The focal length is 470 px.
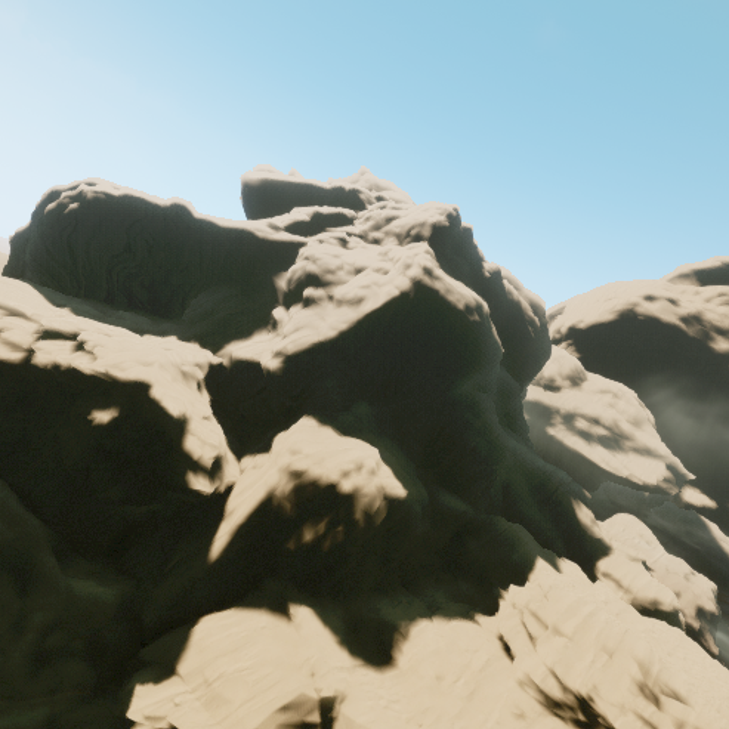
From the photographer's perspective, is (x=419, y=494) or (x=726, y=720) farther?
(x=419, y=494)

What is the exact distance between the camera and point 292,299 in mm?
43240

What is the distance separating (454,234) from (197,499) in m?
43.7

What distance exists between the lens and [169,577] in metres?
26.2

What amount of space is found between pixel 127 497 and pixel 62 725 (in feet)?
32.2

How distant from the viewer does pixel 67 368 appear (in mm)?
27683

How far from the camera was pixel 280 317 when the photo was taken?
41233mm

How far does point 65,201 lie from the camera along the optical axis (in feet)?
147

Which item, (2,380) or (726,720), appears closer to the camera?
(726,720)

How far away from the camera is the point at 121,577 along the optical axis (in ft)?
92.1

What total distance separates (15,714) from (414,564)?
2167cm

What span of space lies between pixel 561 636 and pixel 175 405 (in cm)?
2414

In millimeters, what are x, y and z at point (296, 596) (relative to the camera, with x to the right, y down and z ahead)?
(-3661, 12308, 26299)

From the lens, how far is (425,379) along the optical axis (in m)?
41.7

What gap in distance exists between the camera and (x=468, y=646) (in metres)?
26.3

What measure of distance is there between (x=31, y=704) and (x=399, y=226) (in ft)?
155

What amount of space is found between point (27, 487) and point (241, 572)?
13.3 meters

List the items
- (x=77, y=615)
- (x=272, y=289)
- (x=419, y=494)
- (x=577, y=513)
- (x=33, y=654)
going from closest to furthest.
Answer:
1. (x=33, y=654)
2. (x=77, y=615)
3. (x=419, y=494)
4. (x=272, y=289)
5. (x=577, y=513)

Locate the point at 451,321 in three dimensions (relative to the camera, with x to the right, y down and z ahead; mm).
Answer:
(8008, -4108, 43510)

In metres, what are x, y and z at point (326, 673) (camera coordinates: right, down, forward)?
(-1.76, 13.89, 22.55)

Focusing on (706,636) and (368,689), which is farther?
(706,636)

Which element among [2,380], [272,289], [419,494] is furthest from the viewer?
[272,289]

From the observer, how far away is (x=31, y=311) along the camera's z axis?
31.4 meters
